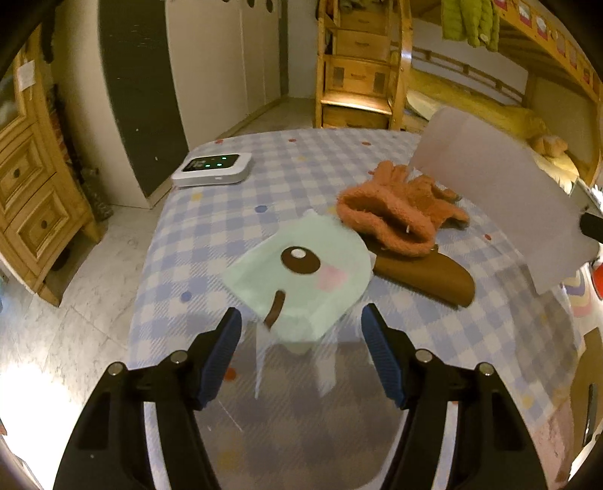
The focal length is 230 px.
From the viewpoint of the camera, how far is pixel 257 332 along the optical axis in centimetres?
13.6

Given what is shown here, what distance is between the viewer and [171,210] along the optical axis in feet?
0.74

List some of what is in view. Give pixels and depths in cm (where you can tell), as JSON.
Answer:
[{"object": "floor", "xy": [34, 362]}, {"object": "mint cartoon-face packet", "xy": [302, 275], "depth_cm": 15.0}]

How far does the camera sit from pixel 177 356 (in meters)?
0.07

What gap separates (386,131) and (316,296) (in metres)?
0.38

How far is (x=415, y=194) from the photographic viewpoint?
7.10 inches

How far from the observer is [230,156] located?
25.6cm

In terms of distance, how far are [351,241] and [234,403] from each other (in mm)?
128

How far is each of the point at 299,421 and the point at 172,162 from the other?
47.24 inches

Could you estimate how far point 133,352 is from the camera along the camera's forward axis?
0.409 feet

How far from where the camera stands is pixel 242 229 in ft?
0.64

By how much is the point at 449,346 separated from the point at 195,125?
4.492 ft

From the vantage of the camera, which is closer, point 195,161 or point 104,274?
point 195,161

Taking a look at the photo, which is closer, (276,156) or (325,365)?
(325,365)

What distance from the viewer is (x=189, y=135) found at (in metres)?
1.02

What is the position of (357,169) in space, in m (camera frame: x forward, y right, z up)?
(0.265, 0.070, 0.105)

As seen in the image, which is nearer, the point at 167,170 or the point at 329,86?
the point at 167,170

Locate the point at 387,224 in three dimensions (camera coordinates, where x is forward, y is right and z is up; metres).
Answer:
(0.143, 0.057, 0.020)
